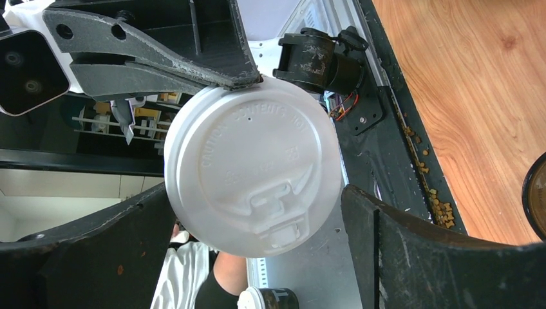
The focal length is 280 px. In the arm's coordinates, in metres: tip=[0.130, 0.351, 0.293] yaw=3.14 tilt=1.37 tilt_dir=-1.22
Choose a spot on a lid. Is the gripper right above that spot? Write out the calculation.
Lid: at (253, 160)
Where the gripper would land: (501, 207)
Offset right in the image ≈ 0.026 m, ignoring height (the point only appears left of the landing spot because of the viewpoint)
Offset up in the image ≈ 0.006 m
Image right, in the arm's axes = (cos(yaw), sin(yaw)) = (cos(3.14), sin(3.14)) = (-1.000, 0.002)
Image up, in the arm's axes = (-sin(yaw), cos(yaw)) = (-0.002, -1.000)
Move = offset right * image right + offset up * image up = 0.026 * (-1.000, 0.002) + 0.006 * (-0.002, -1.000) = (-0.026, -0.006) m
Target = tip + move = (0.130, 0.351) + (-0.026, -0.006) = (0.104, 0.345) m
Distance to move = sqrt((-0.026)^2 + (-0.006)^2) = 0.027 m
Lined up (within 0.02 m)? 0.027 >= 0.02, so no
